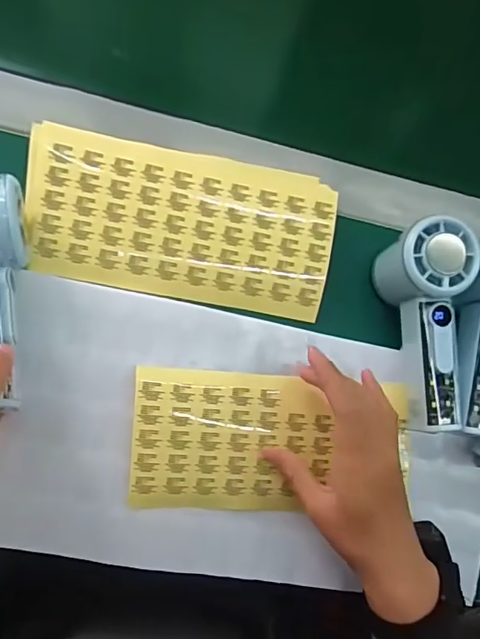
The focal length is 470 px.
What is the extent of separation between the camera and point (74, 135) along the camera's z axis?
0.367 m

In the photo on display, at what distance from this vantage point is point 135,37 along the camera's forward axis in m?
1.007

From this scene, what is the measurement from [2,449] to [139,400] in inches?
4.17

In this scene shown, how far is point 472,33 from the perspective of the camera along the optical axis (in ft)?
2.432

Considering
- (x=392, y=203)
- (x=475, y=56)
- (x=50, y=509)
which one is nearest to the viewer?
(x=50, y=509)

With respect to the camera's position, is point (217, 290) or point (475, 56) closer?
point (217, 290)

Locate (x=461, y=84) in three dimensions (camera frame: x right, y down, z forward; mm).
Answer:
(317, -331, 764)

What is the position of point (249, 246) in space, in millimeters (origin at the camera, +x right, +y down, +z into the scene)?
(6, -53, 376)

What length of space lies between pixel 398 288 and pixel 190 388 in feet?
0.591

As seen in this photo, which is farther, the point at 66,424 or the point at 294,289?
the point at 294,289

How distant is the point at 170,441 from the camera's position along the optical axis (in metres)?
0.328

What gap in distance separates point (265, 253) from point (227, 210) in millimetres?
43

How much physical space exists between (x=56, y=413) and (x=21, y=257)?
0.364 ft

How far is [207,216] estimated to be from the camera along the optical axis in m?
0.373

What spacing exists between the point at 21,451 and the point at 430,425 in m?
0.301

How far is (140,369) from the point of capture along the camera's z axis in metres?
0.333

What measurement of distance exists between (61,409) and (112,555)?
0.376 feet

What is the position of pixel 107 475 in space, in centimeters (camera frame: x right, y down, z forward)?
(-9.9, 11.7, 33.6)

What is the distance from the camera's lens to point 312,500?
311mm

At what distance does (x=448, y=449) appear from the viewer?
0.387 metres

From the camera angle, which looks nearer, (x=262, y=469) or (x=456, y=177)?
(x=262, y=469)

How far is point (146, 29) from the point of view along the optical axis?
100.4 centimetres

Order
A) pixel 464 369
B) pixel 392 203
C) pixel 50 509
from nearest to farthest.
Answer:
pixel 50 509 → pixel 464 369 → pixel 392 203
